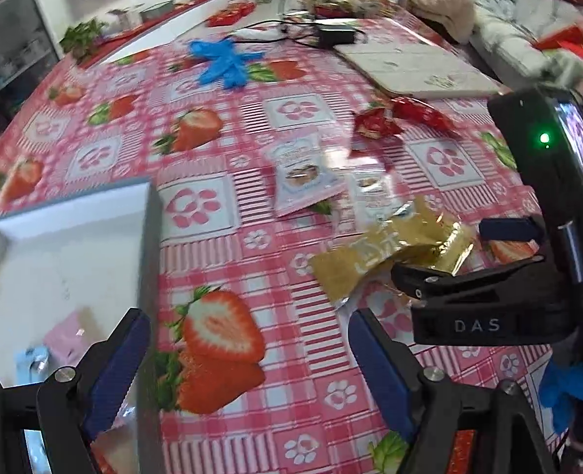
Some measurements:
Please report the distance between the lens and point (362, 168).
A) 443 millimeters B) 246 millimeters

B

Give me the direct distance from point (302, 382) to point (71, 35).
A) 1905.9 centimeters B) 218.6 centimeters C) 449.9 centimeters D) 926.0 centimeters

B

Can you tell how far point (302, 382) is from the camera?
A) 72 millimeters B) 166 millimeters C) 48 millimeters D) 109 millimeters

B

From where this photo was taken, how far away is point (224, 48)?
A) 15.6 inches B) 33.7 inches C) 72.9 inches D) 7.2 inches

A

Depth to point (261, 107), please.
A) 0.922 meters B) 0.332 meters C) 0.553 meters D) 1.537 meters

B

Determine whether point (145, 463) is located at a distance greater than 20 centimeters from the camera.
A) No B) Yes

A

